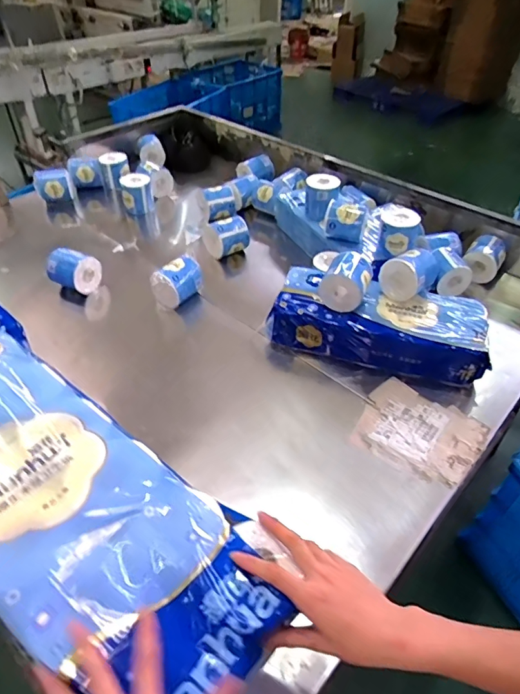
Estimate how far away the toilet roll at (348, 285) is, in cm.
110.3
